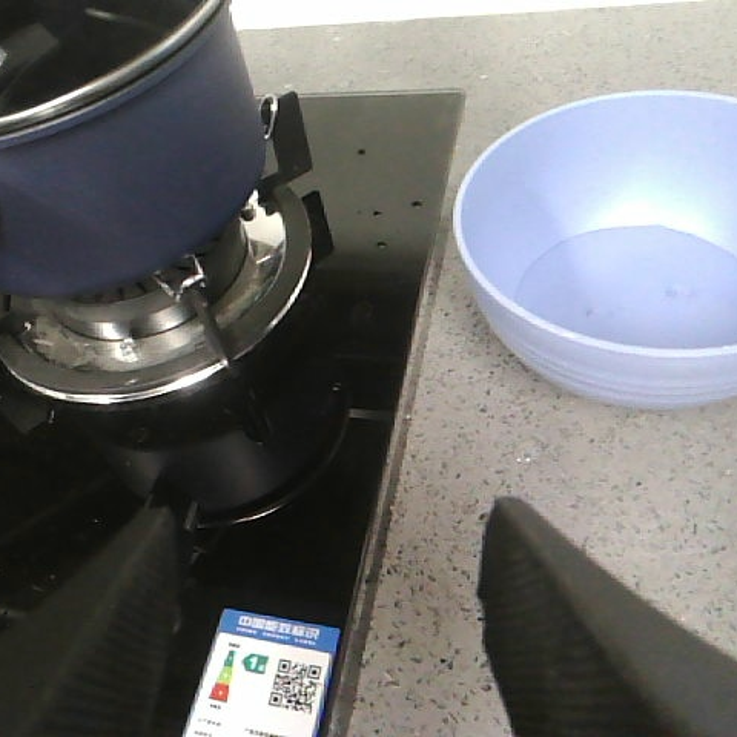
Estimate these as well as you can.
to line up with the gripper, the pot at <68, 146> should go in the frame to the right.
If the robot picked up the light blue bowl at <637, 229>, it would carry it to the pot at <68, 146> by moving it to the left in the frame.
